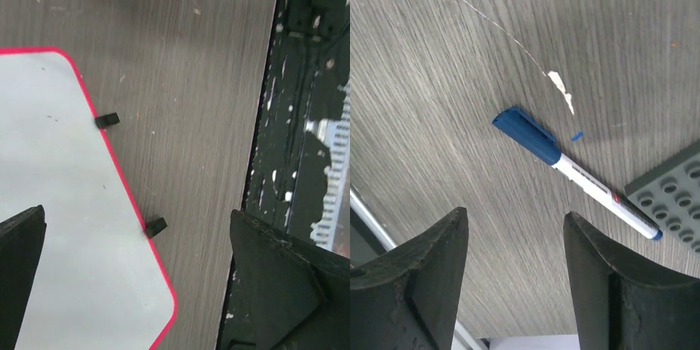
Estimate how far the black arm rail at x=299, y=146 sits to the left or right of the gripper tips. Reply in plain English.
Probably 0.208 m to the right.
What's the camera depth reading for the black arm rail at x=299, y=146? Reply in plain English.
That's 0.408 m.
